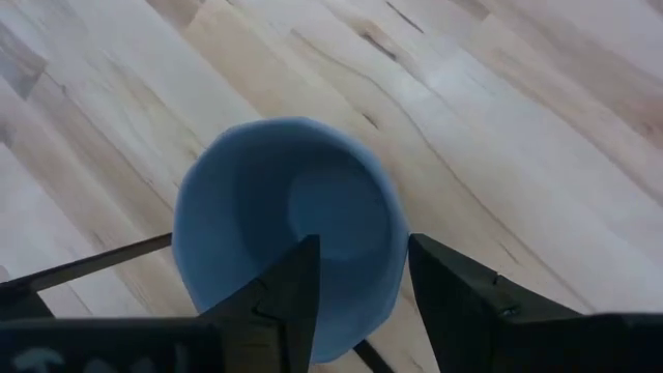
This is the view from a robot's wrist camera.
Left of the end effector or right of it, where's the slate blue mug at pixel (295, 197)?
left

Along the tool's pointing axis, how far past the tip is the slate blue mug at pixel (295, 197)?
0.067 meters

